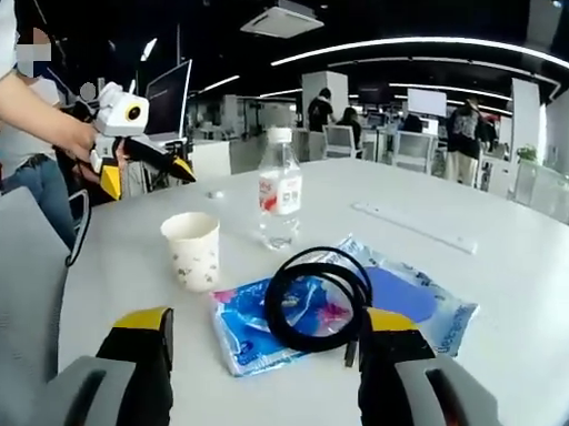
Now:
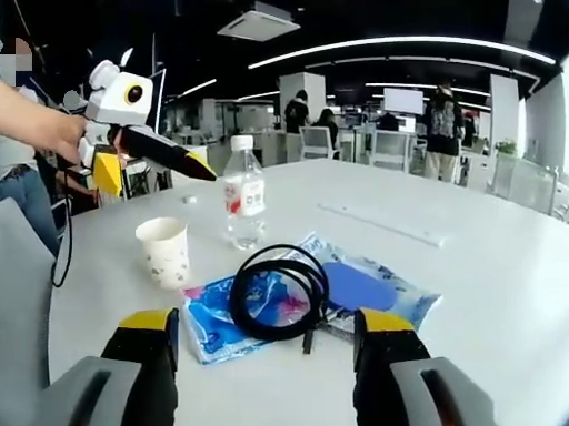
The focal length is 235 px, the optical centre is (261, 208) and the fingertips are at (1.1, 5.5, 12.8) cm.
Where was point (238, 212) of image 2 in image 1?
[272, 210]
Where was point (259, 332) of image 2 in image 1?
[297, 342]
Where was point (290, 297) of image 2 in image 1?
[329, 304]
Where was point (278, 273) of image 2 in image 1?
[318, 278]
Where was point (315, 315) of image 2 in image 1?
[358, 324]
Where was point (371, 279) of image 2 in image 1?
[410, 285]
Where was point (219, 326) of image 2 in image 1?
[253, 335]
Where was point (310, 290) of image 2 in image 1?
[353, 296]
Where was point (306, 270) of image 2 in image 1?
[348, 275]
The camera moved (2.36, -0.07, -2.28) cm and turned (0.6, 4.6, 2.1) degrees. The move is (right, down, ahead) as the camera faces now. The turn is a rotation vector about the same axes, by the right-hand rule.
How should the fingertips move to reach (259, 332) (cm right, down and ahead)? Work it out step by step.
Same point in image 1: (297, 342)
Lens distortion: too large to triangulate
Depth ≈ 20.0 cm
Right of the camera ≈ -0.1 cm
Down from the camera ≈ 11.7 cm
From the fingertips = (right, down, depth) − fingertips = (-0.1, 11.7, 20.0) − (1.1, 5.5, 12.8) = (-1.2, 6.2, 7.2) cm
Between the fingers? no
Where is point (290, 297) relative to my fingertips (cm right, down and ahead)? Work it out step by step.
Same point in image 1: (329, 304)
Lens distortion: too large to triangulate
Depth ≈ 24.3 cm
Right of the camera ≈ 3.2 cm
Down from the camera ≈ 9.8 cm
From the fingertips = (right, down, depth) − fingertips = (3.2, 9.8, 24.3) − (1.1, 5.5, 12.8) = (2.1, 4.3, 11.5) cm
Between the fingers? no
